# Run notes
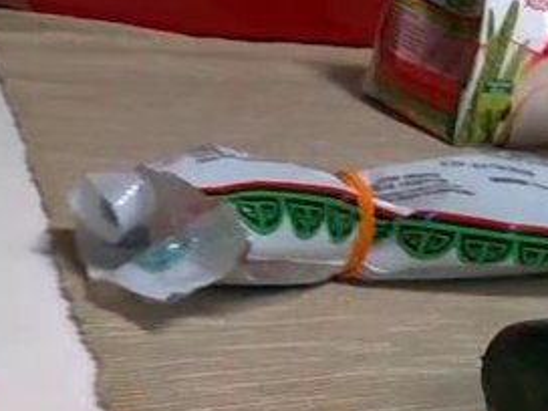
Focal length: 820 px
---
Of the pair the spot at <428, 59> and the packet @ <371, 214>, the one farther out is the spot at <428, 59>.
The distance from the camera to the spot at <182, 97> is 0.33 metres.
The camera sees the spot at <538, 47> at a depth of 0.33 metres.
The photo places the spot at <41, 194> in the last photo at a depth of 0.23 metres.
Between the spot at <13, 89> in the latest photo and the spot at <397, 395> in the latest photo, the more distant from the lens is the spot at <13, 89> in the latest photo.
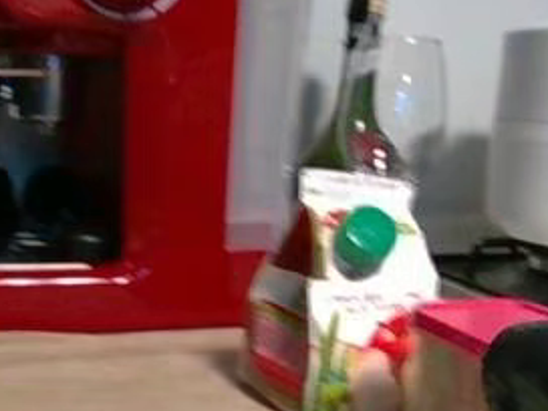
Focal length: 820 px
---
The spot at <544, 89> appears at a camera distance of 0.67 metres.
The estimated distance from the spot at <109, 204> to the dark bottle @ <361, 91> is 0.26 metres.
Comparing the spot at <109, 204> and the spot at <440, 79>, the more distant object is the spot at <440, 79>.
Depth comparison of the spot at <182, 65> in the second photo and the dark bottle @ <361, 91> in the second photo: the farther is the dark bottle @ <361, 91> in the second photo.
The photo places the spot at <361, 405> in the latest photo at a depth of 0.39 metres.
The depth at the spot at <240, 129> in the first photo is 0.31 metres.
